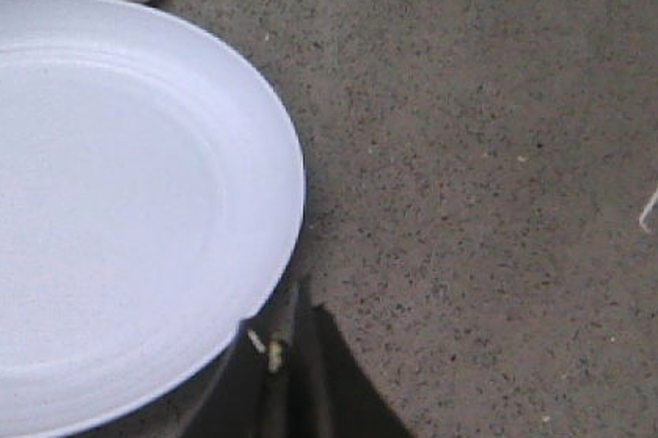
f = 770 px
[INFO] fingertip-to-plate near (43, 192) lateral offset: 105 mm left.
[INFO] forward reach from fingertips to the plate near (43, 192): 213 mm.
